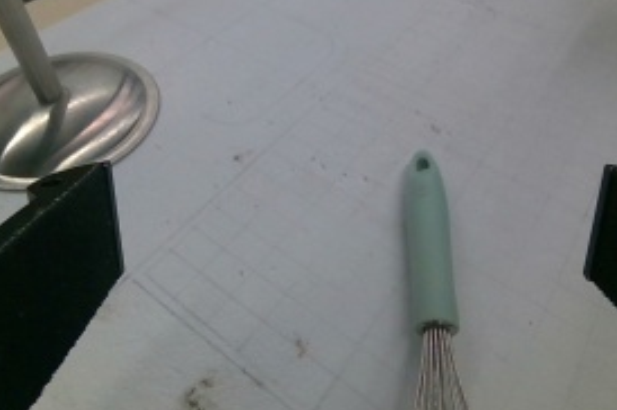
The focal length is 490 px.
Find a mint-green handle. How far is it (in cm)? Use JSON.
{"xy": [424, 194], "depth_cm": 29.4}
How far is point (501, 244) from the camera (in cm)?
29.6
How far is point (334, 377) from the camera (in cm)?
24.1
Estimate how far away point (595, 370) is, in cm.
24.5
